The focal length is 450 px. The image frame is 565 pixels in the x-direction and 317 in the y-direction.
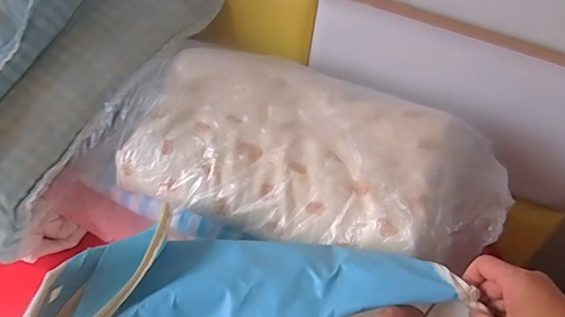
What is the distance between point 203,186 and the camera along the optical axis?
2.035 feet

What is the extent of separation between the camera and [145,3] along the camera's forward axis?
716 millimetres

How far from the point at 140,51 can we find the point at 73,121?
155mm

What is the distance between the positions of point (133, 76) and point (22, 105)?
15.7cm

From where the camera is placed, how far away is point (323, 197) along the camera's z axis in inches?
23.25

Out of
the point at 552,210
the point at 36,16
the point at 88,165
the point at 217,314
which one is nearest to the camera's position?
the point at 217,314

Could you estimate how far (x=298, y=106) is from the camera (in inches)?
25.04

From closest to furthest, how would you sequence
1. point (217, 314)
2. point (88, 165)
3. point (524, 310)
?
point (524, 310) → point (217, 314) → point (88, 165)

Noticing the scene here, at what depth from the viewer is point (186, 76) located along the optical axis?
66.2cm

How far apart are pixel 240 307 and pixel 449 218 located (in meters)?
0.265

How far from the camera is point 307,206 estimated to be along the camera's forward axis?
23.42 inches

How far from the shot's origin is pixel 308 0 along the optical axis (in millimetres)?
711

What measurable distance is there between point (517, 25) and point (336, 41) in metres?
0.283

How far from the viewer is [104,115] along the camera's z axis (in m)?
0.643

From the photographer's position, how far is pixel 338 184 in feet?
1.940

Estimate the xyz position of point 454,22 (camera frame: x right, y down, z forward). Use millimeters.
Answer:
(258, -204, 660)

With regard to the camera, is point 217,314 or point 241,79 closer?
point 217,314

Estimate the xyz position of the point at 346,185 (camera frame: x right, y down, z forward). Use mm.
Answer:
(84, 36, 592)

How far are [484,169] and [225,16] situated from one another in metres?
0.497

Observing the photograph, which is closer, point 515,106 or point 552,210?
point 515,106

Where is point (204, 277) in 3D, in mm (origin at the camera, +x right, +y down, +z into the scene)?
(-85, 131, 498)

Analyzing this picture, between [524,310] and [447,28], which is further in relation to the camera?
[447,28]

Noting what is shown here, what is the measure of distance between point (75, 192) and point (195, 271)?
298mm
